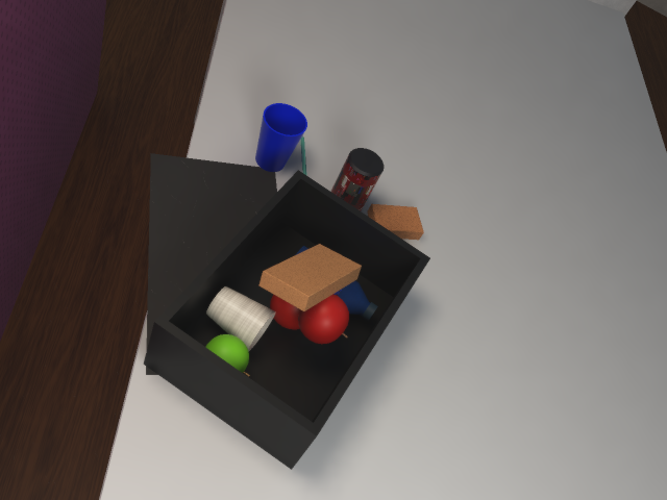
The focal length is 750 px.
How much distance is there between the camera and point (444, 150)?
1.574m

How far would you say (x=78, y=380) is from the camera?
1956 millimetres

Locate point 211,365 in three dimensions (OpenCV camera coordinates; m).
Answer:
(-0.161, 0.151, 0.985)

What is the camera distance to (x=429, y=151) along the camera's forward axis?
61.31 inches

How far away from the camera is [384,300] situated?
1.284 meters

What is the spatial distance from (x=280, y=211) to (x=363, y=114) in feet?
1.347

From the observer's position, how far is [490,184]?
1556mm

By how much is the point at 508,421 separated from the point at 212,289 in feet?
1.717

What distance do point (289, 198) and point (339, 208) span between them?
0.281 feet

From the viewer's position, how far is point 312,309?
3.545 feet

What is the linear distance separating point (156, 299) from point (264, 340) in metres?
0.176

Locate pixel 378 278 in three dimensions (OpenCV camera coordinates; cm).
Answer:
(7.7, 4.9, 128.3)

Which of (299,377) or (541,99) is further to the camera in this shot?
(541,99)

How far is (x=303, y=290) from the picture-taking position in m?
1.038

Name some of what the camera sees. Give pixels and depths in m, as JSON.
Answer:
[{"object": "cup", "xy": [240, 316], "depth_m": 1.099}, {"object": "box", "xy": [310, 276], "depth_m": 1.078}, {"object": "can", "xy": [359, 177], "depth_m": 1.287}]

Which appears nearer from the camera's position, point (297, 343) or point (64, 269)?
point (297, 343)

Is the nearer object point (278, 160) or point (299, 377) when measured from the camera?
point (299, 377)

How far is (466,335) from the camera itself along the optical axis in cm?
130.0
